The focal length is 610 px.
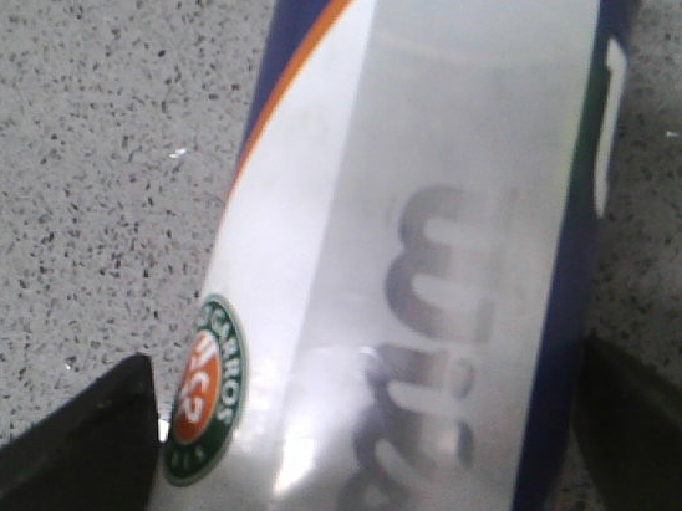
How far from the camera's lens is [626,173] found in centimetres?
15.8

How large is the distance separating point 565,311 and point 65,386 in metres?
0.137

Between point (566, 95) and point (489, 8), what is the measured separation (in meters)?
0.019

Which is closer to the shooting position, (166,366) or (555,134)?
(555,134)

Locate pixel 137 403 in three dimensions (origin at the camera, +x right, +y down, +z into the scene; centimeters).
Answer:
(-3.4, 2.5, 10.5)

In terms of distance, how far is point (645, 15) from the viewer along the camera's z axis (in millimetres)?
163

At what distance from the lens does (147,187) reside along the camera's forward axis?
17.9cm

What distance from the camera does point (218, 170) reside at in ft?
0.579

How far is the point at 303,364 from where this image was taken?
3.65 inches

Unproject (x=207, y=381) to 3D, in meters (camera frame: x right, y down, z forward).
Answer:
(-0.021, 0.020, 0.101)

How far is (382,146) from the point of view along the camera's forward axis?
0.313 ft

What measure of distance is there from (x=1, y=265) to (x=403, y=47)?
14.4cm

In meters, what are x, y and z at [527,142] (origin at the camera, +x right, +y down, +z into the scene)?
(0.030, -0.018, 0.097)

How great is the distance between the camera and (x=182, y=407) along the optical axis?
0.345 feet

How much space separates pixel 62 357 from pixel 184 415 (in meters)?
0.089

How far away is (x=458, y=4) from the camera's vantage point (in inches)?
3.79

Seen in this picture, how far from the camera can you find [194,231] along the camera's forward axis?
17.5cm

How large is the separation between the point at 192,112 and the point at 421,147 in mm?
106

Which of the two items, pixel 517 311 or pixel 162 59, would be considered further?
pixel 162 59

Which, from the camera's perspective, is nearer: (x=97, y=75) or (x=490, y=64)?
(x=490, y=64)

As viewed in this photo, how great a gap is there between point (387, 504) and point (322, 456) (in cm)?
1.1
